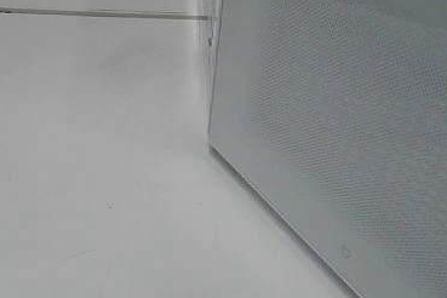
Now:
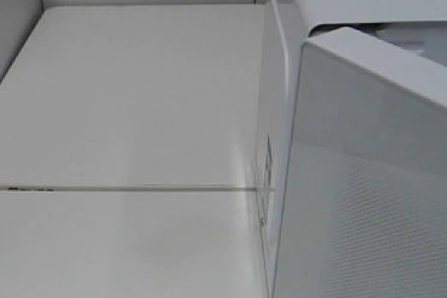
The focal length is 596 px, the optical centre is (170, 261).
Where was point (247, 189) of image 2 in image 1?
[199, 17]
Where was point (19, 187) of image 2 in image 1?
out of view
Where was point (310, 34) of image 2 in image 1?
out of view
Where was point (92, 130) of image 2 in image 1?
out of view
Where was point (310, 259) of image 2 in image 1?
[244, 50]
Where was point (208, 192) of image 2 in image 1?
[162, 19]
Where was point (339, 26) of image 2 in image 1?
out of view
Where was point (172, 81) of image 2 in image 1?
out of view
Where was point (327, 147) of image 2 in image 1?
out of view
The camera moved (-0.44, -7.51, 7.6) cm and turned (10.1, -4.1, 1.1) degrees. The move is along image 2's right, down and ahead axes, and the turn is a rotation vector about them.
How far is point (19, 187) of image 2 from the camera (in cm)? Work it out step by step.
Same point in image 1: out of view, so can't triangulate
Depth ~ 65.3 cm
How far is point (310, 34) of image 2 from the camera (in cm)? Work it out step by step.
Same point in image 1: out of view, so can't triangulate
Depth ~ 31.5 cm
